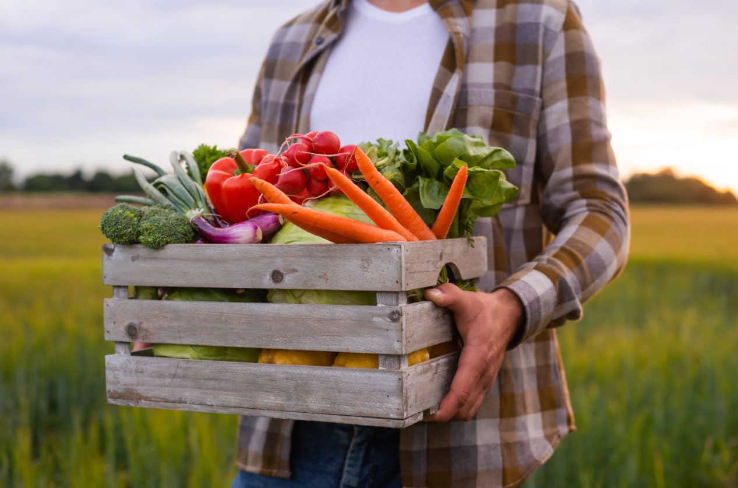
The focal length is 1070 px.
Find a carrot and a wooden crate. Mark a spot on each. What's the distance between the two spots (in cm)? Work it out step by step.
Carrot: pixel (333, 224), depth ~ 134.5 cm
Wooden crate: pixel (285, 329), depth ~ 138.0 cm
Offset across the image ~ 14.8 cm
Depth offset = 138.0 - 134.5 = 3.5 cm
Straight-line distance = sqrt(offset across the image**2 + depth offset**2) = sqrt(14.8**2 + 3.5**2) = 15.2 cm
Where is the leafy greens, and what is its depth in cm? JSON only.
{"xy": [441, 169], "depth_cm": 144.8}
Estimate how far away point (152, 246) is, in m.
1.439
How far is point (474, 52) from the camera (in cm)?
171.0
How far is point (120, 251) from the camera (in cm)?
148.4
